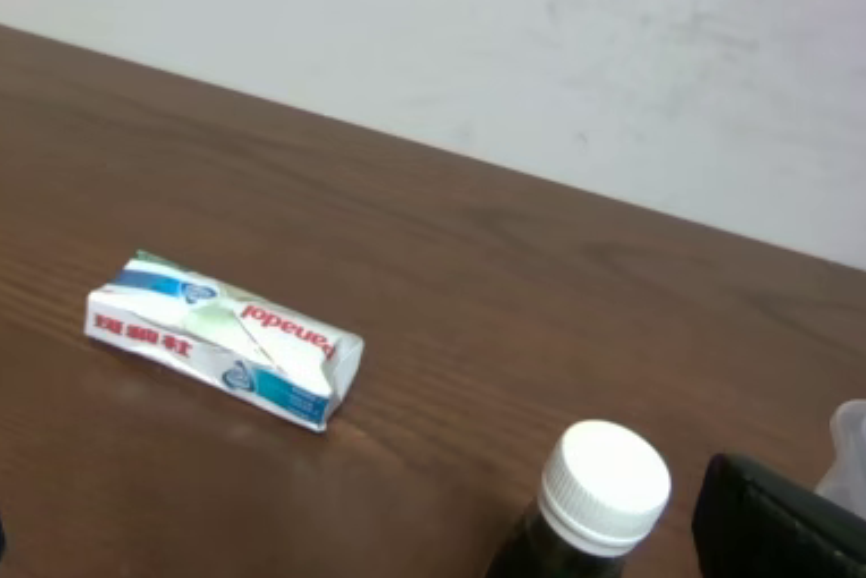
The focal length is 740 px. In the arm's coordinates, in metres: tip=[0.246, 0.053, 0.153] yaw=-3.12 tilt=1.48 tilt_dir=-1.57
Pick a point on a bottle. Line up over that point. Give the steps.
Bottle: pixel (554, 574)
Spot straight below the gripper: below the image
Offset right in the image ≈ 0.077 m
Offset up in the image ≈ 0.053 m
Image right, in the arm's axes = (cos(yaw), sin(yaw)) = (cos(-3.12), sin(-3.12)) = (-1.000, -0.022)
Image up, in the arm's axes = (-sin(yaw), cos(yaw)) = (0.022, -1.000)
Move = offset right × image right + offset up × image up = 0.077 × (-1.000, -0.022) + 0.053 × (0.022, -1.000) = (-0.076, -0.055) m
New position = tip + move = (0.246, 0.053) + (-0.076, -0.055) = (0.170, -0.002) m
Distance to move = √((-0.076)² + (-0.055)²) = 0.094 m
Lined up already (within 0.02 m)? 0.094 ≥ 0.02, so no
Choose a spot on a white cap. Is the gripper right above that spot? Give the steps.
White cap: pixel (604, 479)
Spot straight below the gripper: below the image
Offset right in the image ≈ 0.081 m
Offset up in the image ≈ 0.061 m
Image right, in the arm's axes = (cos(yaw), sin(yaw)) = (cos(-3.12), sin(-3.12)) = (-1.000, -0.022)
Image up, in the arm's axes = (-sin(yaw), cos(yaw)) = (0.022, -1.000)
Move = offset right × image right + offset up × image up = 0.081 × (-1.000, -0.022) + 0.061 × (0.022, -1.000) = (-0.080, -0.063) m
New position = tip + move = (0.246, 0.053) + (-0.080, -0.063) = (0.166, -0.010) m
Distance to move = √((-0.080)² + (-0.063)²) = 0.102 m
Lined up (within 0.02 m)? 0.102 ≥ 0.02, so no
